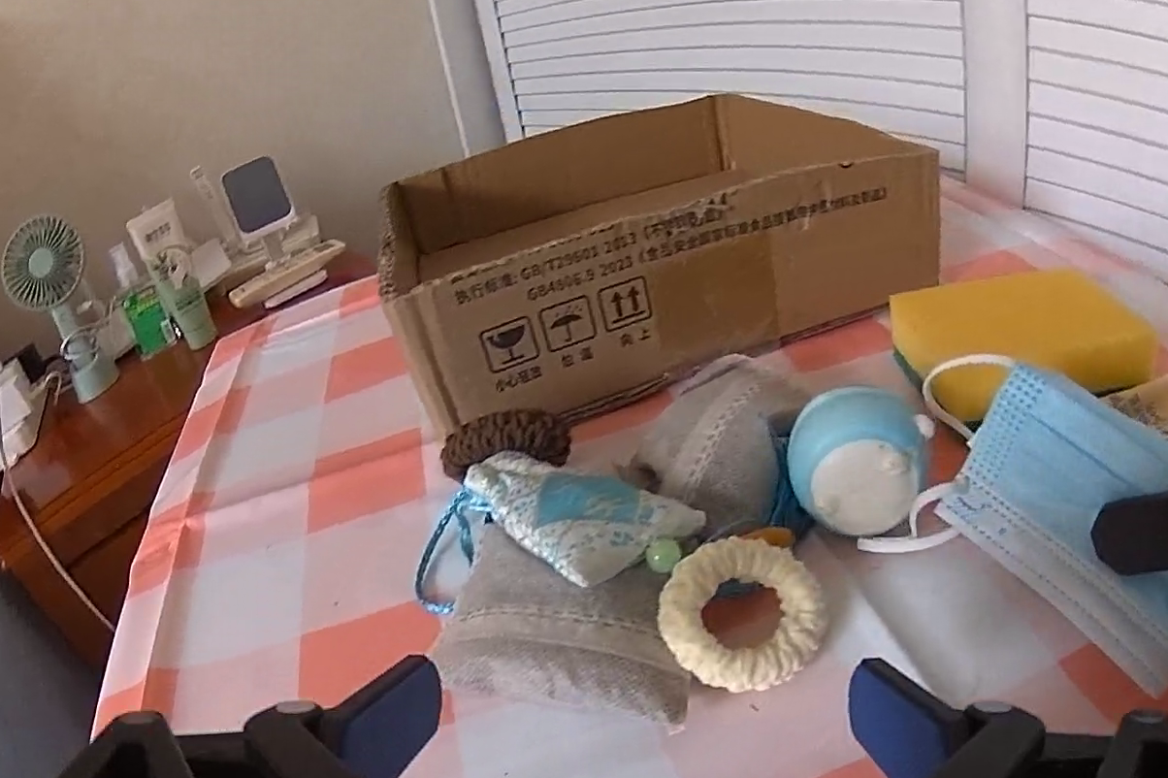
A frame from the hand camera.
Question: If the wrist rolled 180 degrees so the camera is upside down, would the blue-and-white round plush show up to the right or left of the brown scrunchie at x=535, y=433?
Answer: left

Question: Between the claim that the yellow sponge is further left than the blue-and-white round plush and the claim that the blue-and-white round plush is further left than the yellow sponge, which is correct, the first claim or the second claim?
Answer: the second claim

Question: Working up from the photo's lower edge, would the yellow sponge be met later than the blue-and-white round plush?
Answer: yes

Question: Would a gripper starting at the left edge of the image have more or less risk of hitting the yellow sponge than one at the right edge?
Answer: less

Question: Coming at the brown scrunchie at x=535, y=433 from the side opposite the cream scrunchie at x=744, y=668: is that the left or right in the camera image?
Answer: left

